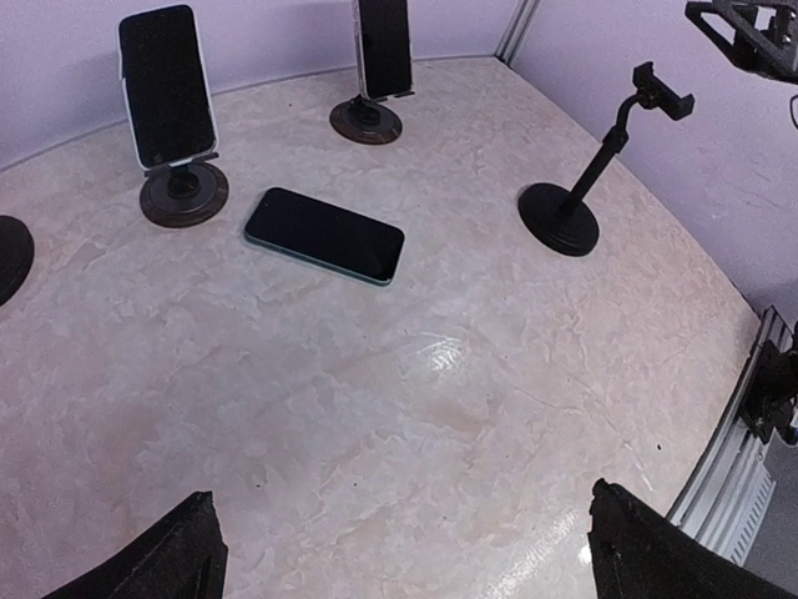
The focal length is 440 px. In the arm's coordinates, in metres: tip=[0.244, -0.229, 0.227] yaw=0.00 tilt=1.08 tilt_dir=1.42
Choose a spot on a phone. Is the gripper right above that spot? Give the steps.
Phone: pixel (297, 225)
Going straight down, the gripper lands at: (323, 551)
Gap right in the image: about -0.044 m
Gap up in the image: about 0.280 m
Image right, in the arm's axes = (cos(yaw), sin(yaw)) = (cos(0.00), sin(0.00)) = (1.000, 0.000)
Image up, in the arm's axes = (-sin(yaw), cos(yaw)) = (0.000, 1.000)
Move = gap right * image right + gap up * image up = -0.044 * (1.000, 0.000) + 0.280 * (0.000, 1.000) = (-0.044, 0.280) m
Target = tip + move = (0.244, -0.229) + (-0.044, 0.280) = (0.200, 0.051) m
Distance to move = sqrt((-0.044)^2 + 0.280^2) = 0.283 m
Lined up (within 0.02 m)? 0.283 >= 0.02, so no
